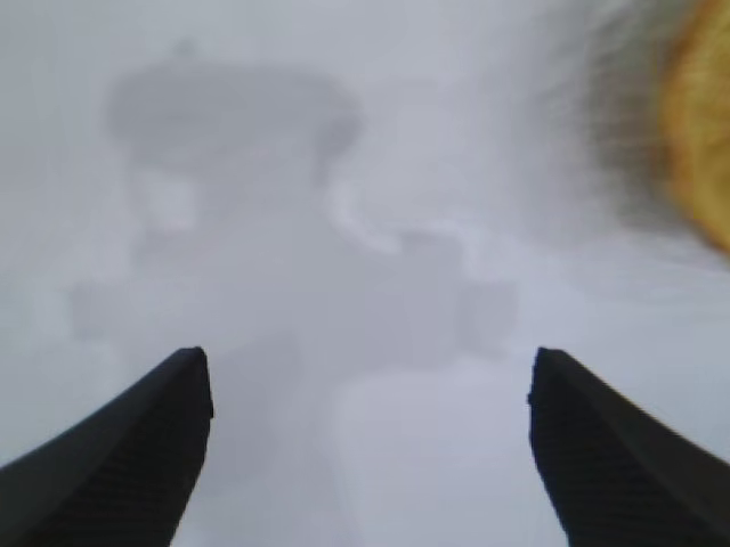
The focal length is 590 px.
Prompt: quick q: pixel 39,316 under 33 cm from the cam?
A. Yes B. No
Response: A. Yes

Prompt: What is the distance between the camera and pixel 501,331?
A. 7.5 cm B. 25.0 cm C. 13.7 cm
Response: B. 25.0 cm

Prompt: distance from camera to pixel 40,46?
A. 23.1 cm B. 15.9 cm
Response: A. 23.1 cm

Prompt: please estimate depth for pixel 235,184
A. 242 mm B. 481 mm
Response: A. 242 mm

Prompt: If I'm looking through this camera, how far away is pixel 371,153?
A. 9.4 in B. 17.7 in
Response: A. 9.4 in

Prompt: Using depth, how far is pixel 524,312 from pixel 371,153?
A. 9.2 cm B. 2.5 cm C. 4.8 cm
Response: A. 9.2 cm

